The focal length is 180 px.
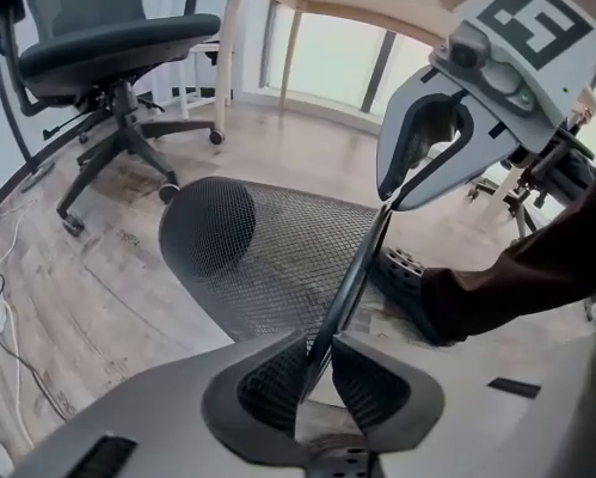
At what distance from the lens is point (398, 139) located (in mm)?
113

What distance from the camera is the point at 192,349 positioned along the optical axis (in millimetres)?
262

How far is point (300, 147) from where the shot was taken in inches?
30.20

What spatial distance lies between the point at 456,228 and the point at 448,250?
17.4 cm

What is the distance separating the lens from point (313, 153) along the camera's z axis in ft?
2.451

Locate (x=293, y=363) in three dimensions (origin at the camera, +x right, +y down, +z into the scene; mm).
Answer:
(-4, 62, 79)

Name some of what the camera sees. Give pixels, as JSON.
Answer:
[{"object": "wastebasket", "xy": [264, 259]}]

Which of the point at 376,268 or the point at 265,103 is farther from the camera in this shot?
the point at 265,103

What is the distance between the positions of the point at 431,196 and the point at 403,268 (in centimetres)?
27.4

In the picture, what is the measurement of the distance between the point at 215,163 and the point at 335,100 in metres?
1.227

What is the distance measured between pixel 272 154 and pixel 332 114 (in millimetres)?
733

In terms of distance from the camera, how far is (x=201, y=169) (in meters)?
0.590

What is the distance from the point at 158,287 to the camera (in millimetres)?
322

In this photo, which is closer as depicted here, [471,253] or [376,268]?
[376,268]

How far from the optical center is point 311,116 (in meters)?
1.117

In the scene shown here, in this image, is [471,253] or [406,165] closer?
[406,165]

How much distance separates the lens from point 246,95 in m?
1.180

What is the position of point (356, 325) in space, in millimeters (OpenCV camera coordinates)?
(113, 172, 320)
